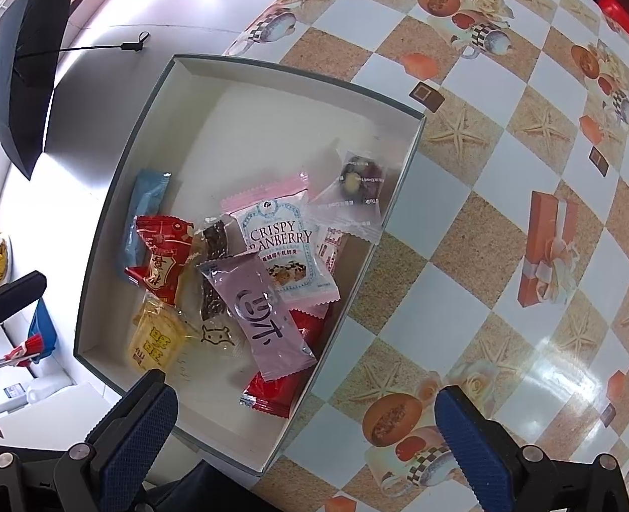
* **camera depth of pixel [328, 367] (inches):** 8.7
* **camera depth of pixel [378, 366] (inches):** 8.5
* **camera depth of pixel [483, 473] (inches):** 2.3
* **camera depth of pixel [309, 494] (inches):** 8.5
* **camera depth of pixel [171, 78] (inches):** 8.4
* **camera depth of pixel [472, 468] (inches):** 2.6
